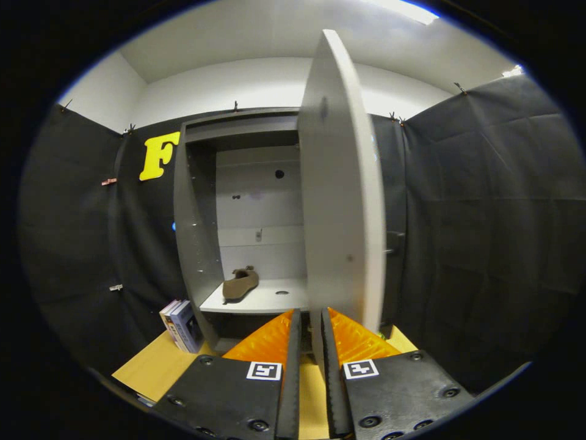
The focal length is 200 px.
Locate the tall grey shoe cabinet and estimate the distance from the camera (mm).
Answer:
(201, 232), 574 mm

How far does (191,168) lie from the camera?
0.504 m

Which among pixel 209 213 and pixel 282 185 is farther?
pixel 282 185

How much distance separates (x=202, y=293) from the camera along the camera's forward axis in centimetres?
52.0

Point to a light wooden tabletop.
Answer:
[151,366]

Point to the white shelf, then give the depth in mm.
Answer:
(273, 299), 538 mm

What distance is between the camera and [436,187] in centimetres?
74.8

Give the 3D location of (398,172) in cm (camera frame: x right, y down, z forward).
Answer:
(54.6, -29.6, 92.0)

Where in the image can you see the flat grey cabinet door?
(343, 202)

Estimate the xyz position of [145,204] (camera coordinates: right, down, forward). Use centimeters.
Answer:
(-71.8, -9.5, 77.5)

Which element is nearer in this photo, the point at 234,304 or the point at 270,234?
the point at 234,304

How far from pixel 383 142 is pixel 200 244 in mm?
1004

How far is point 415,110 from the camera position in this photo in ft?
3.014

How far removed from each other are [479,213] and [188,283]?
102.3cm

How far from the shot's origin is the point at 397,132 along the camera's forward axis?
916 millimetres

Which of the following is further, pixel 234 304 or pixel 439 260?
pixel 439 260

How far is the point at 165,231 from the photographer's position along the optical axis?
0.790 m

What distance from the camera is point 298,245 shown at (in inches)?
29.59

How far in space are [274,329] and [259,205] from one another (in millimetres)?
673

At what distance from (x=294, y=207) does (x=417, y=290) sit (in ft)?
2.659

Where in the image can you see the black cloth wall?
(494, 213)

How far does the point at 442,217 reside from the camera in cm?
72.3
